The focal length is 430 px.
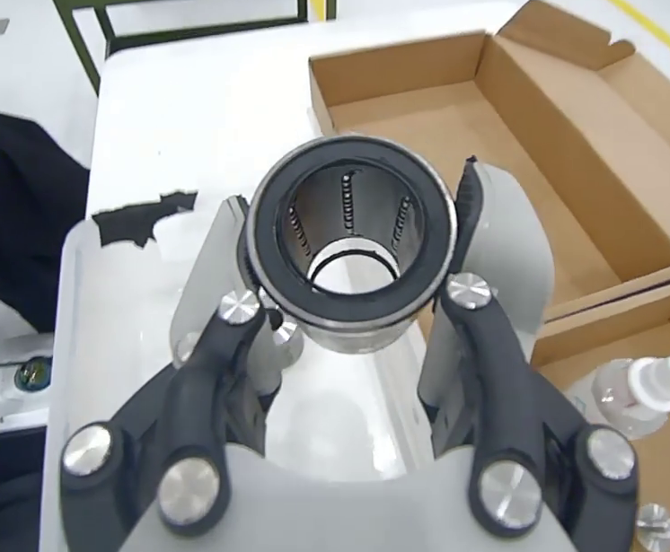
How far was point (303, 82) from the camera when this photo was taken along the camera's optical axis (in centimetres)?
49.1

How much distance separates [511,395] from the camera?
2.88 inches

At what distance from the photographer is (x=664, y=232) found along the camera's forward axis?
0.297 meters

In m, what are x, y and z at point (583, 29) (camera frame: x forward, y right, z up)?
(0.450, 0.301, 0.296)

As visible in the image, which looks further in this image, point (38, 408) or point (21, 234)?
point (38, 408)

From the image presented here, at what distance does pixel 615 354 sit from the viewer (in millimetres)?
324

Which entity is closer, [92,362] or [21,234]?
[92,362]

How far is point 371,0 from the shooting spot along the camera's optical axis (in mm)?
1668

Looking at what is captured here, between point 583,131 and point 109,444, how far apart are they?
403mm

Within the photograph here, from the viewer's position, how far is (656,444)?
0.965ft

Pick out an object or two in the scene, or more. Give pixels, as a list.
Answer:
- metal linear bearing (352, 245)

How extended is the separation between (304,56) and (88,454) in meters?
0.537

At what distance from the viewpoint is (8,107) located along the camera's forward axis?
4.315 ft

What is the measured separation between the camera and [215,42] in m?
0.532

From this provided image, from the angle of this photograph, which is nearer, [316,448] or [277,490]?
[277,490]

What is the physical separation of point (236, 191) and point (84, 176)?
0.274m

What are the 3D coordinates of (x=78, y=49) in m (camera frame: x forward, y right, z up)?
(0.979, -0.621, 0.535)

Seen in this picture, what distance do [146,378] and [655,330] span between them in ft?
1.292
